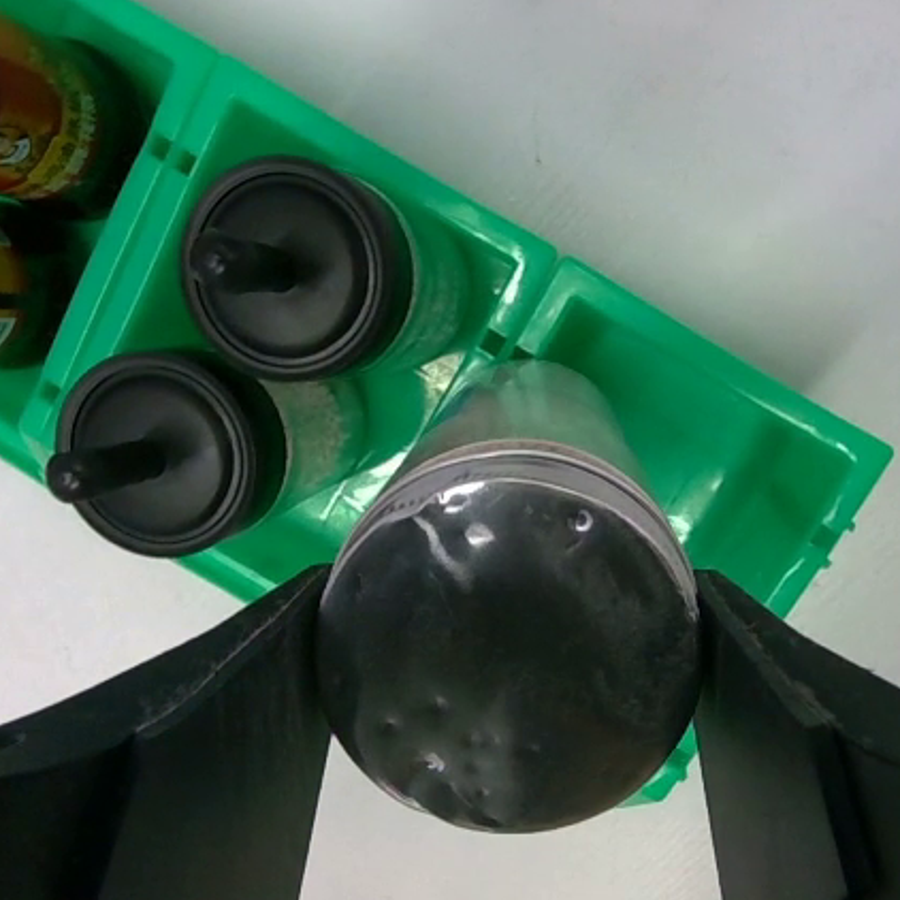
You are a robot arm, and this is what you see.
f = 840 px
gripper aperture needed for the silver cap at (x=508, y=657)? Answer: 55mm wide.
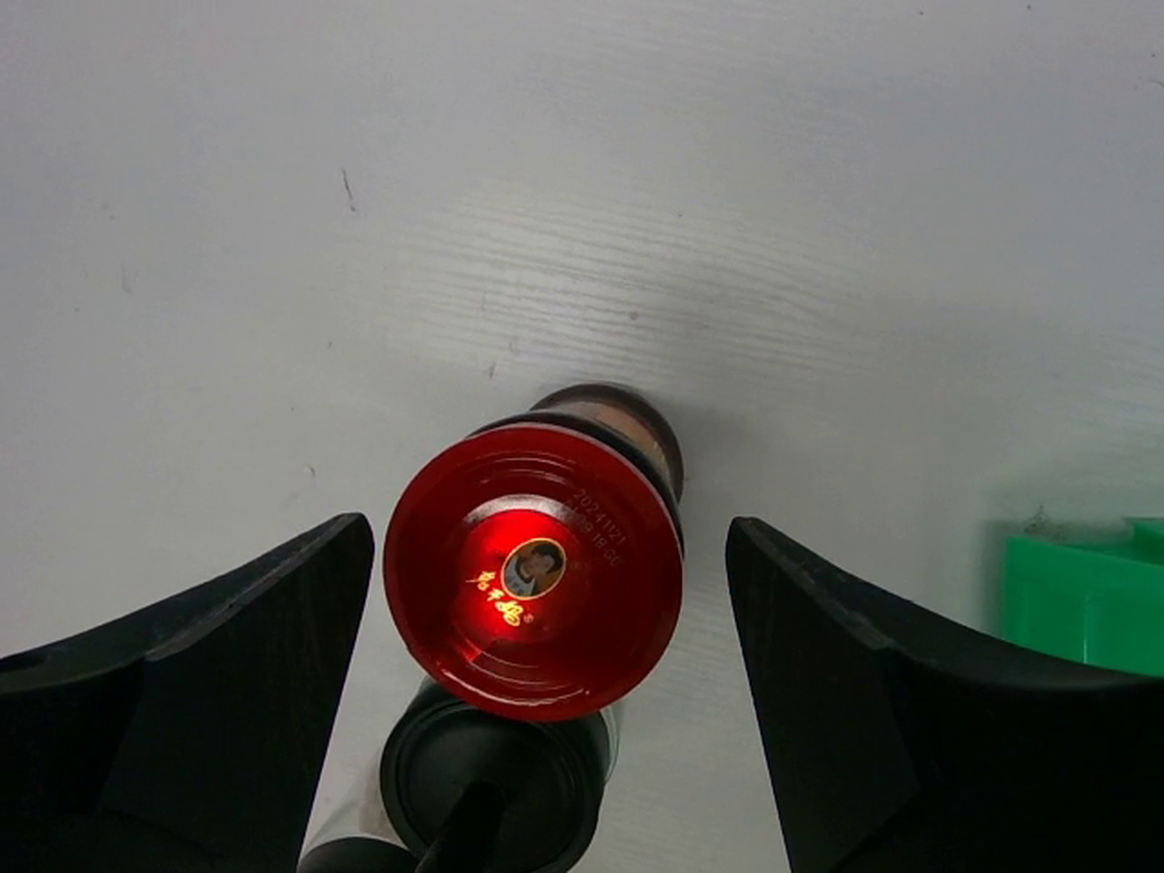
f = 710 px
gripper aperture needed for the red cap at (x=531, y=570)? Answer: 63mm wide.
